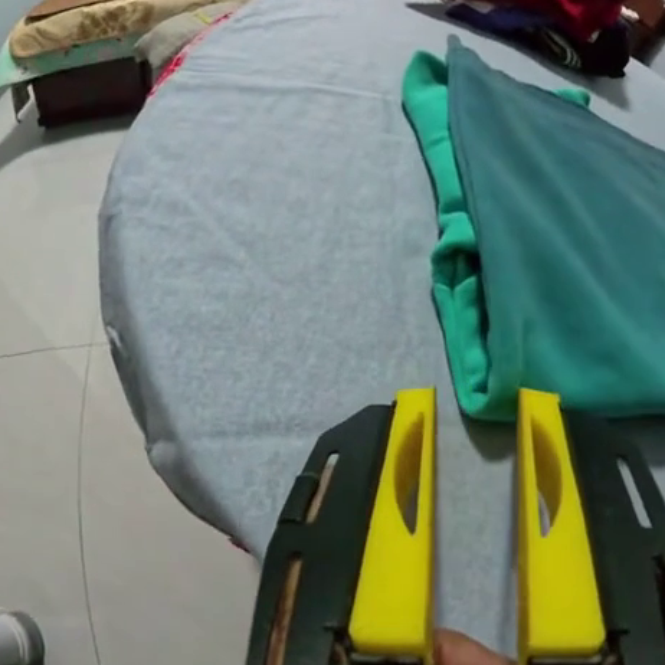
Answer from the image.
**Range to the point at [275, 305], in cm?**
It's about 18.3 cm away.

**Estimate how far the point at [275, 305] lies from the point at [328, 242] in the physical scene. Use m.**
0.045 m

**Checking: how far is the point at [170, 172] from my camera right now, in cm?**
22.5 cm from the camera.

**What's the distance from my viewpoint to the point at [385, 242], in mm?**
Roughly 209 mm from the viewpoint.

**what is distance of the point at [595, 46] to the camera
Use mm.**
About 415 mm from the camera.

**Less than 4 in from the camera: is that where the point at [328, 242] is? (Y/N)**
N

